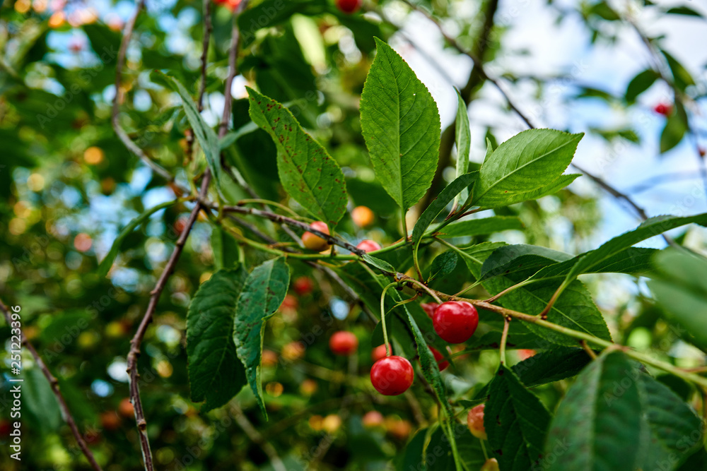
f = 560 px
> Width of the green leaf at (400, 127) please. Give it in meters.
0.031
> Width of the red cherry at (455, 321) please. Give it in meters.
0.016
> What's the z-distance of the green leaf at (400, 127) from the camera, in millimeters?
232
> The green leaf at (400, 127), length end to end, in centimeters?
6.9
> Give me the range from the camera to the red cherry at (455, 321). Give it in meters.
0.218
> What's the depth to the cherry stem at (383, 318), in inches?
8.8
